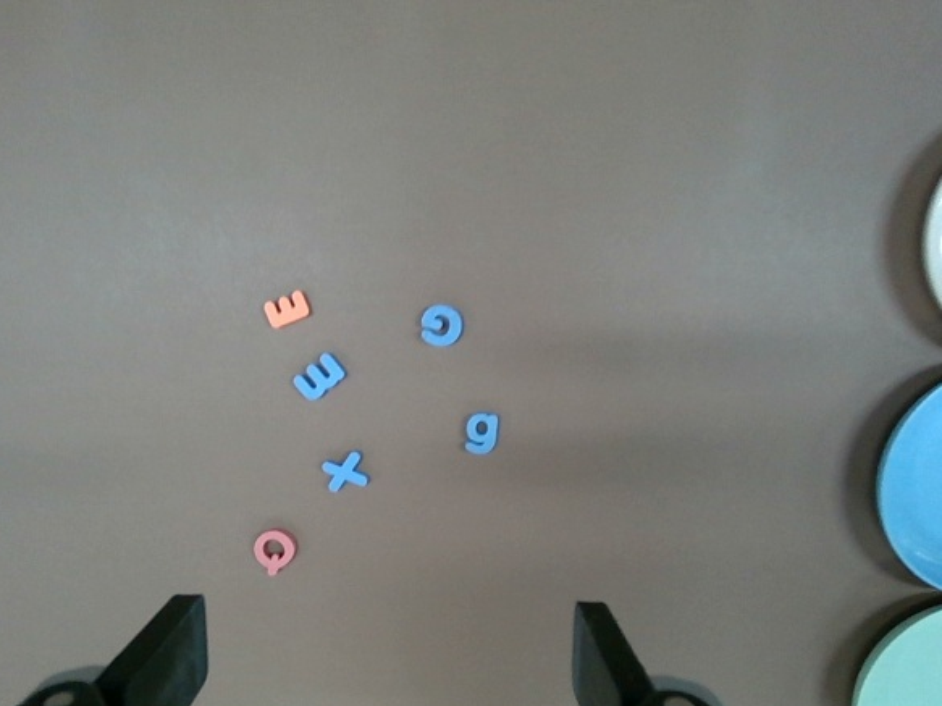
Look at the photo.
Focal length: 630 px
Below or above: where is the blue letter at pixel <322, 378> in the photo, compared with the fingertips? above
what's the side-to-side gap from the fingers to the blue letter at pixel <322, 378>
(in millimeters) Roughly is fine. left by 75
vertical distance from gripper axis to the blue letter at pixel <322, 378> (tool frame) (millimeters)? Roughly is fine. up by 46
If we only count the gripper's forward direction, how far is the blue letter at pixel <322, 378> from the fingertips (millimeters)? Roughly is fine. 334
